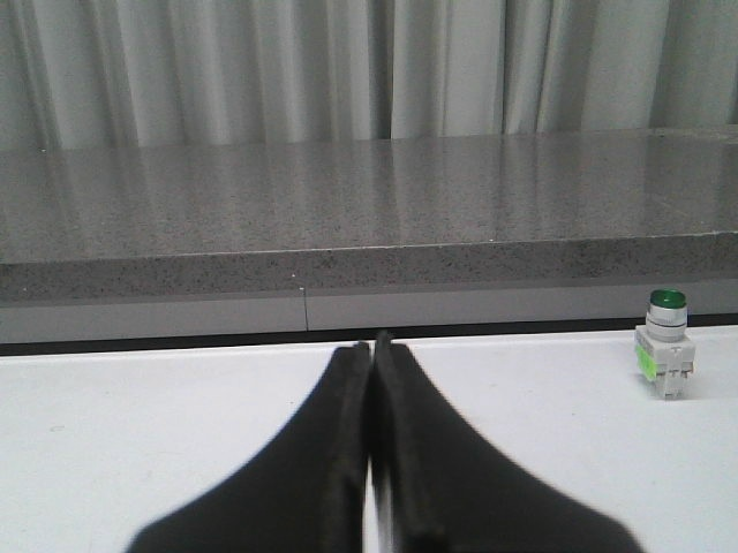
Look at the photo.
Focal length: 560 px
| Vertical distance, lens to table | 26.8 cm |
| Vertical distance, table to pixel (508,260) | 7.8 cm |
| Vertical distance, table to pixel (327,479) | 21.7 cm |
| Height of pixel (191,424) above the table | 0.0 cm |
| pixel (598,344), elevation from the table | 0.0 cm |
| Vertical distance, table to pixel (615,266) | 6.9 cm |
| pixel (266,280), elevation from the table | 6.8 cm |
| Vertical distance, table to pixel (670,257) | 7.5 cm |
